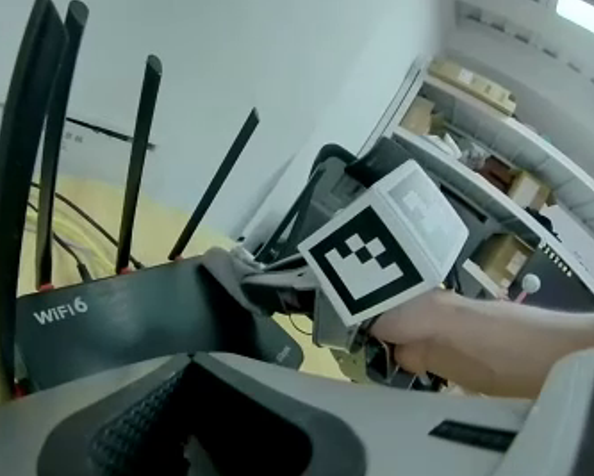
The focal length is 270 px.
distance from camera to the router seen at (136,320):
18.1cm
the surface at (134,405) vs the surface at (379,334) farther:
The surface at (379,334)
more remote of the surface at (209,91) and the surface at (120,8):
The surface at (209,91)
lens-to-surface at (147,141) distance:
15.6cm
